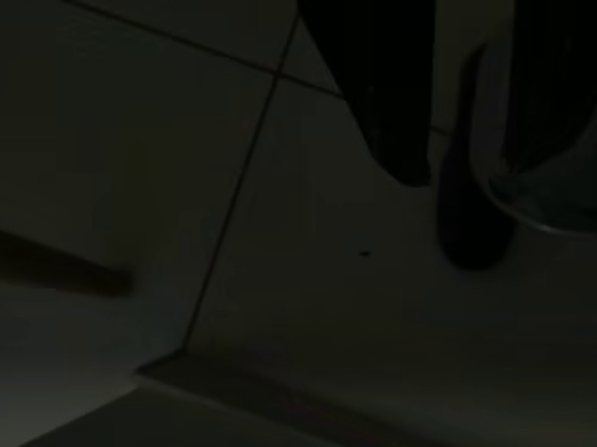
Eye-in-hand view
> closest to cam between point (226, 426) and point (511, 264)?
point (226, 426)
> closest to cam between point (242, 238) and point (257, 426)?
point (257, 426)
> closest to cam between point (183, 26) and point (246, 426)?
point (246, 426)
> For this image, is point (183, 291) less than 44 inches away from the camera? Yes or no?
Yes
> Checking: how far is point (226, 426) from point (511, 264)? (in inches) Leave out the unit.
11.0
